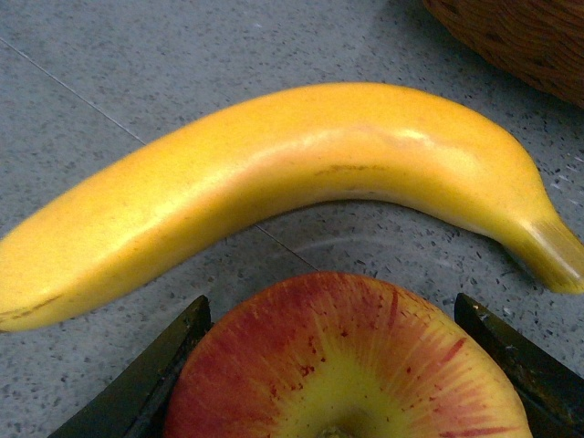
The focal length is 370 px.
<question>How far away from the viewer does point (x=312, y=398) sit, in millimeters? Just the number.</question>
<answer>62</answer>
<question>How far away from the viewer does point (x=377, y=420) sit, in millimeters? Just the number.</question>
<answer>61</answer>
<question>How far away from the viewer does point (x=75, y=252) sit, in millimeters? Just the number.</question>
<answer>98</answer>
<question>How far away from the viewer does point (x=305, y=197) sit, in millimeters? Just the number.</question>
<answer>114</answer>
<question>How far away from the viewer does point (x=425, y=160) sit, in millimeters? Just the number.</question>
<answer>104</answer>
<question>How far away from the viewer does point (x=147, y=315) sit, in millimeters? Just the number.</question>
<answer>123</answer>
